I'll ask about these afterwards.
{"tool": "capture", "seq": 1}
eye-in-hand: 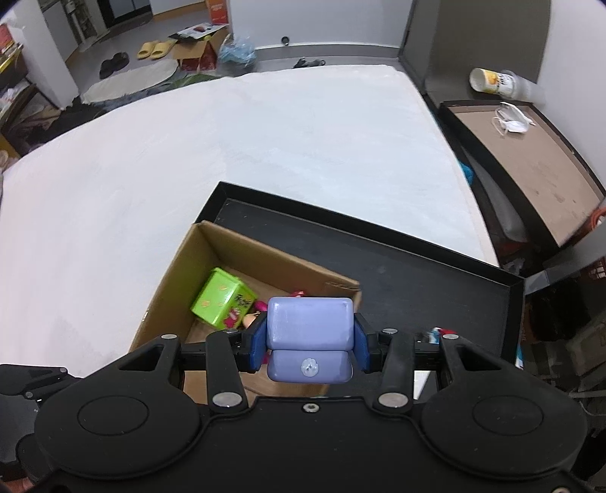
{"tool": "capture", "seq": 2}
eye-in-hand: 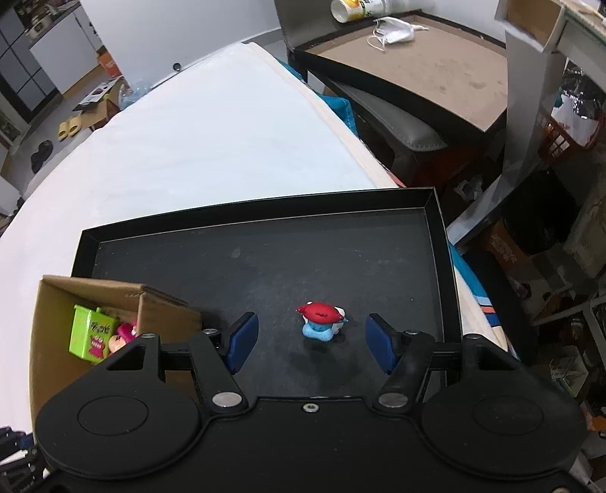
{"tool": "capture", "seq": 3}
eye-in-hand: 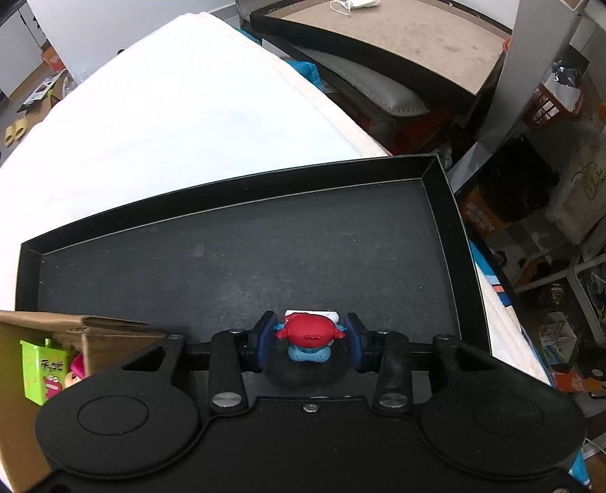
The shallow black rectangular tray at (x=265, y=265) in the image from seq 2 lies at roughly 26.0 cm from the camera.
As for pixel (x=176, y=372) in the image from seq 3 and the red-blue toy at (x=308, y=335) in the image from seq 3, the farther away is the red-blue toy at (x=308, y=335) in the image from seq 3.
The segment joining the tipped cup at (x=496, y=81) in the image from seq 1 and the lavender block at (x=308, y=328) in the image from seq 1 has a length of 71.7 cm.
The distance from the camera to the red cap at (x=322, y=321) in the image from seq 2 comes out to 18.5 cm.
